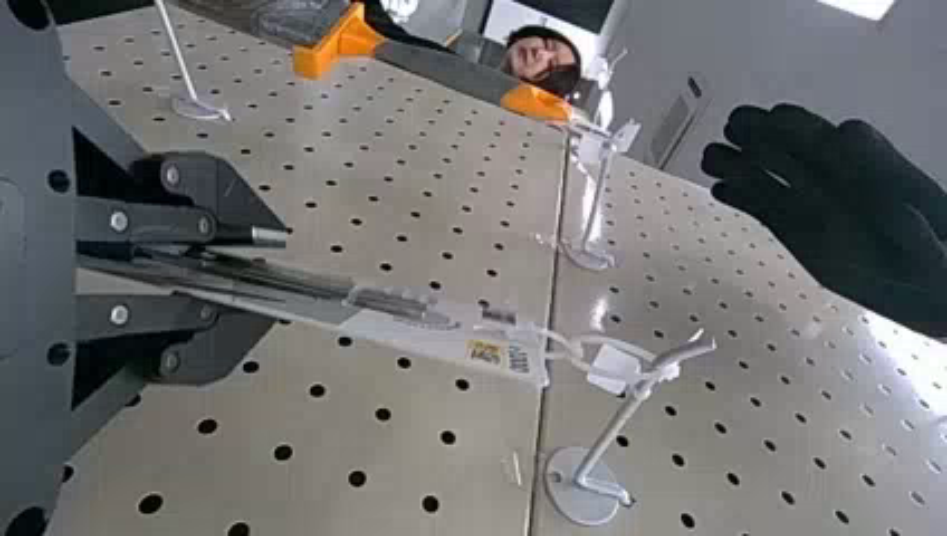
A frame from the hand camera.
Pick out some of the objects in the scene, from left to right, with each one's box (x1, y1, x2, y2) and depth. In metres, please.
1. white metal pegboard hook: [154, 0, 232, 121]; 0.325 m
2. white metal pegboard hook: [545, 331, 717, 527]; 0.202 m

